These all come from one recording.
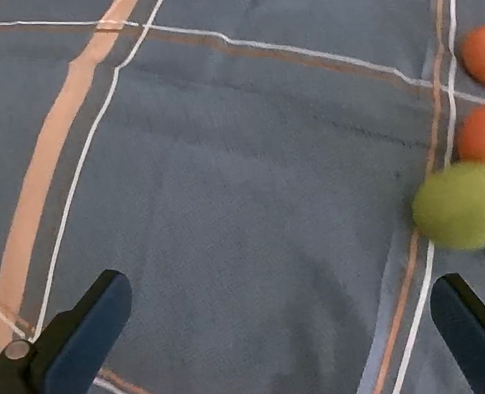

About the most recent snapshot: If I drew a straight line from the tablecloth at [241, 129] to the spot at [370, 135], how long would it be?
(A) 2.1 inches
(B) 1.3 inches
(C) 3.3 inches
A

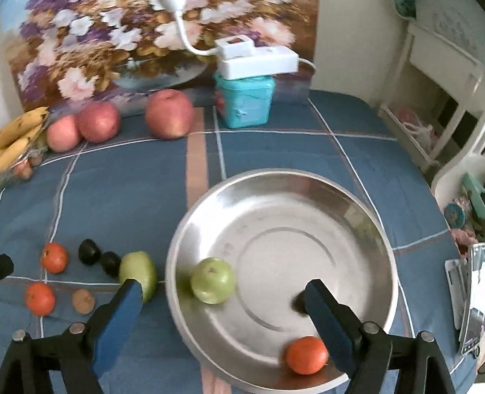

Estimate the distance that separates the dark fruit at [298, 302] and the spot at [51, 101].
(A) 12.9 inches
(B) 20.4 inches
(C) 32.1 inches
B

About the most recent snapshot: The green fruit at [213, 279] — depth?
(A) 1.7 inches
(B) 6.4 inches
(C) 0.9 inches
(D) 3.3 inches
B

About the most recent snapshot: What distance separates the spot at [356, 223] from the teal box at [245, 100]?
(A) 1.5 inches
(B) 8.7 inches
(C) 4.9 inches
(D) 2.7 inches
B

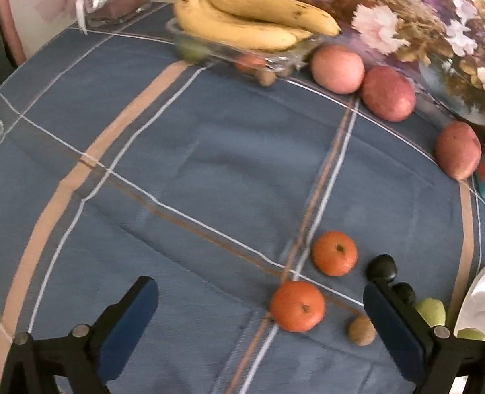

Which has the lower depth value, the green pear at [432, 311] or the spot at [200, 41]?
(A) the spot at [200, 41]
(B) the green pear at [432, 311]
B

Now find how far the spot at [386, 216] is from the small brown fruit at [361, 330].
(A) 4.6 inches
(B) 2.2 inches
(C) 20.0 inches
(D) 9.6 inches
A

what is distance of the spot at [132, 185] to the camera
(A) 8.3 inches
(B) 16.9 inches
A

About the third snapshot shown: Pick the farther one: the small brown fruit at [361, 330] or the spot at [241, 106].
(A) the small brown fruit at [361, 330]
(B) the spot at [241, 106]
B

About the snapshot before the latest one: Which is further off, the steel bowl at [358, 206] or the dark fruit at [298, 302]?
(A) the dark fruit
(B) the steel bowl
B

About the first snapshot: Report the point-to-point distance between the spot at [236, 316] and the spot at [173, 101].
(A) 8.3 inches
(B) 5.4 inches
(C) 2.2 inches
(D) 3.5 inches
D

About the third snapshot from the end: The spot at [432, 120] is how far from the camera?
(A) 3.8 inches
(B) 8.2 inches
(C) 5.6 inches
C

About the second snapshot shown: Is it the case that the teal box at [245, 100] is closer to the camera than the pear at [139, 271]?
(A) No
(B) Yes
A

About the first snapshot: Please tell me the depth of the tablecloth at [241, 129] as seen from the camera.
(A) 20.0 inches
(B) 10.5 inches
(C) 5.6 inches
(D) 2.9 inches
C

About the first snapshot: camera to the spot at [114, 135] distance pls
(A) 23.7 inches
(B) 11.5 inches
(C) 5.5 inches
C

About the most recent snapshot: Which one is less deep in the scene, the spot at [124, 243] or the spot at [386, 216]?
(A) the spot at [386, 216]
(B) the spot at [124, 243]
B

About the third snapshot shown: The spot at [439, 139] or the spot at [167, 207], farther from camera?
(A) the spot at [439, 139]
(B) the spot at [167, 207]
A

